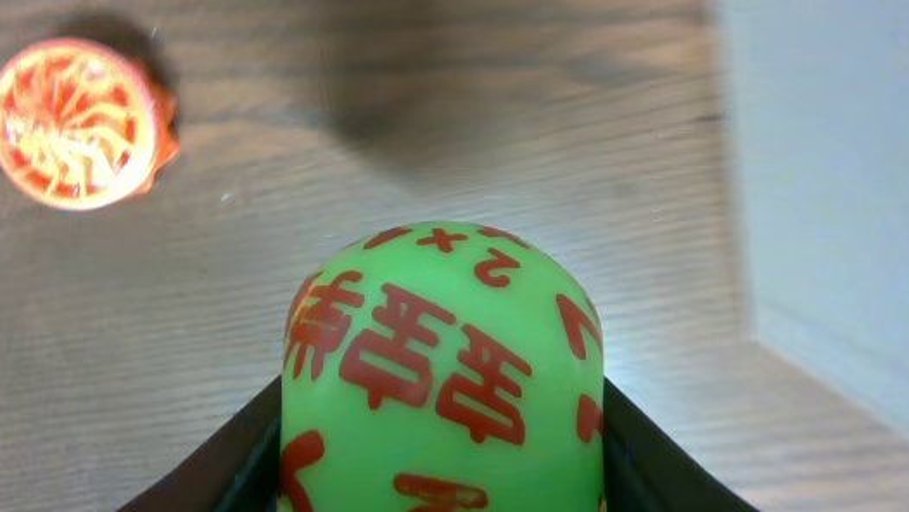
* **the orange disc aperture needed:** 56 mm
